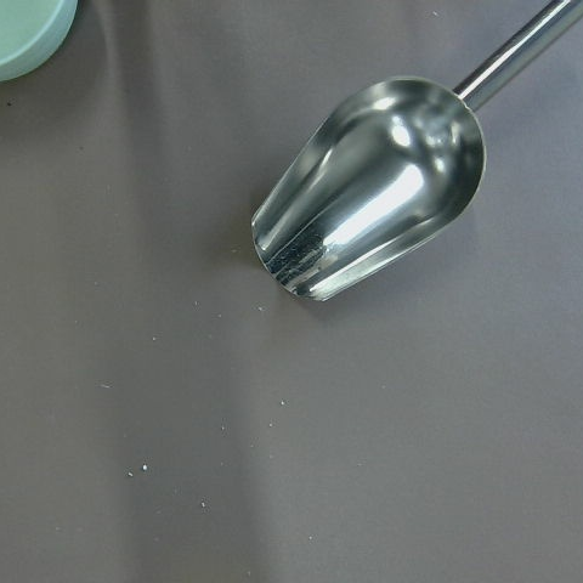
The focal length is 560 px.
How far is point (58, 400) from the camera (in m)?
0.386
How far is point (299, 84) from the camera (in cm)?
37.6
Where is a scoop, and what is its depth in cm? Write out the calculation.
Location: (369, 184)
Edges: (390, 80), (476, 191)
Span in the image = sqrt((476 - 390)^2 + (191 - 80)^2) = 140 px
Physical span: about 8.1 cm
Depth = focal length * physical span / span in the image = 560 * 8.1 / 140 = 32.4 cm
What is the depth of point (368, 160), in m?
0.337
